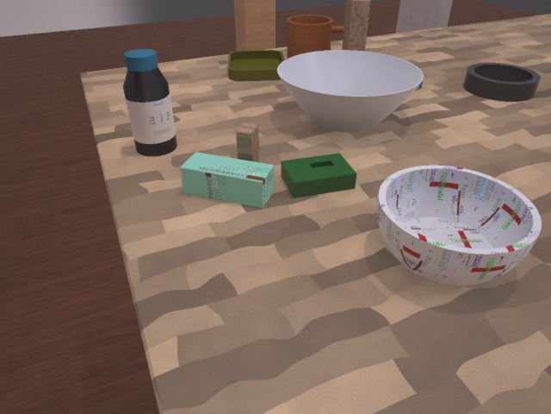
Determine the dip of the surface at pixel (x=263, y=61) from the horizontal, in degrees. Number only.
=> 2
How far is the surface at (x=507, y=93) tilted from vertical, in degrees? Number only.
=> 0
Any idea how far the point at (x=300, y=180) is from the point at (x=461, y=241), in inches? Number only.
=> 6
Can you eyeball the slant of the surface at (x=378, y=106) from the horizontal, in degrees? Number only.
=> 57
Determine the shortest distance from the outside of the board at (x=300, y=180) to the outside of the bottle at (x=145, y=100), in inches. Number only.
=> 5
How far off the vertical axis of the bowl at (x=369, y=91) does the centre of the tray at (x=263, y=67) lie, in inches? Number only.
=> 9
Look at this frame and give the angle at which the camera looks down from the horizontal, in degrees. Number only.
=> 35
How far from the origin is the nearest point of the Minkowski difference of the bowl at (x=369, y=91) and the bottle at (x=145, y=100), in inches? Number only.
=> 5
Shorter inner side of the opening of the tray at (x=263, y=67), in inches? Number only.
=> 3
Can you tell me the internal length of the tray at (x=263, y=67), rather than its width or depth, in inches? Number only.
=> 4
